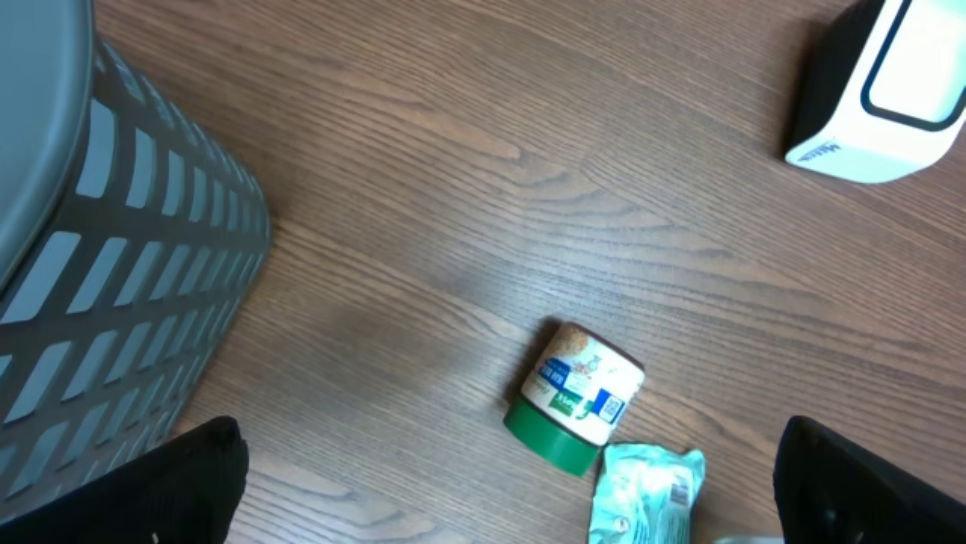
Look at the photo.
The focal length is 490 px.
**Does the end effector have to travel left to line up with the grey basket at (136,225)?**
yes

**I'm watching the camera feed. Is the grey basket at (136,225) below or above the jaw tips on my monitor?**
above

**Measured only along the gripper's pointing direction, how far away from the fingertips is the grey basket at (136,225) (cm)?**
7.5 centimeters

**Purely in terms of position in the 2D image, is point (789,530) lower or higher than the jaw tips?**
lower

